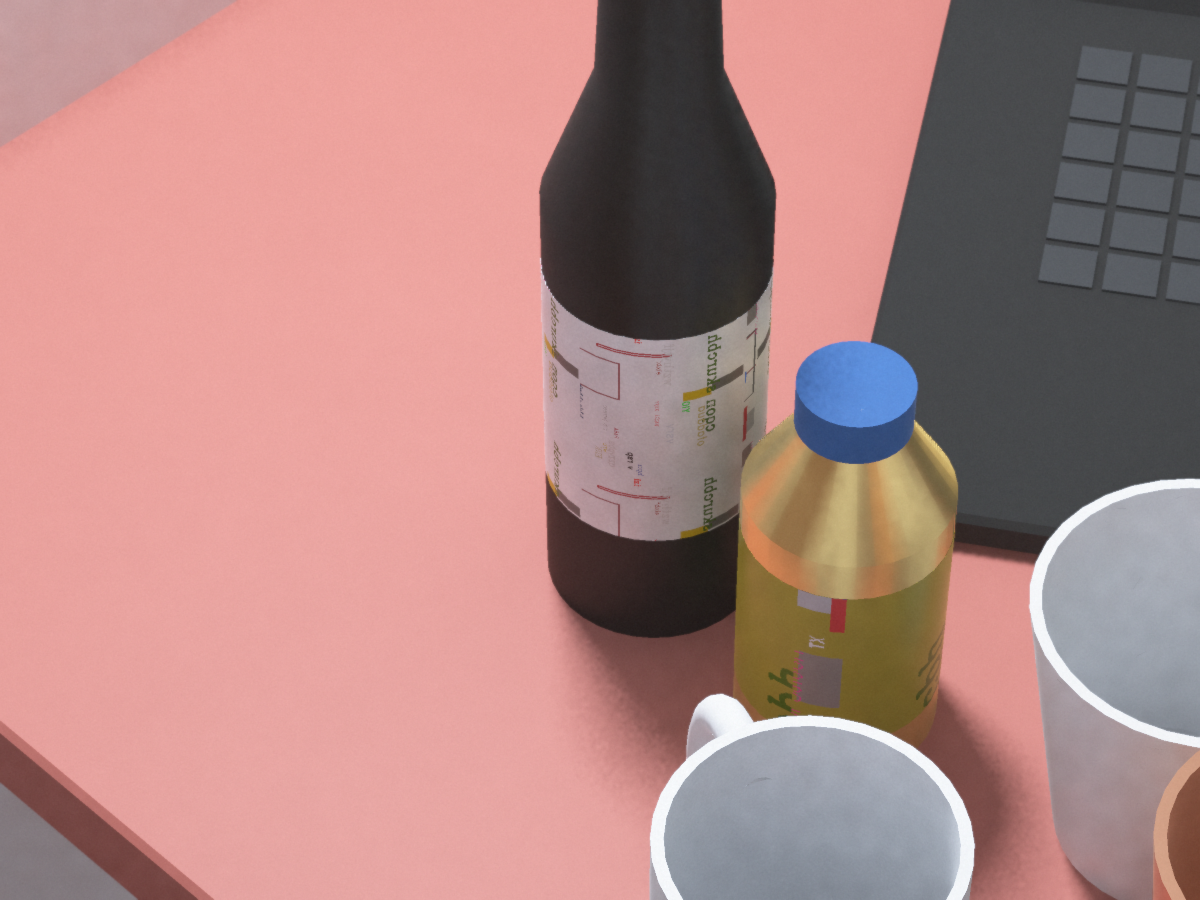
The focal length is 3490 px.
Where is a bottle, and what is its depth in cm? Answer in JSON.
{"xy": [845, 551], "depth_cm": 86.4}
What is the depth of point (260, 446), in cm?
101.2
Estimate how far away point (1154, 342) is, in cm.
102.3
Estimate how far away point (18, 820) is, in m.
1.30
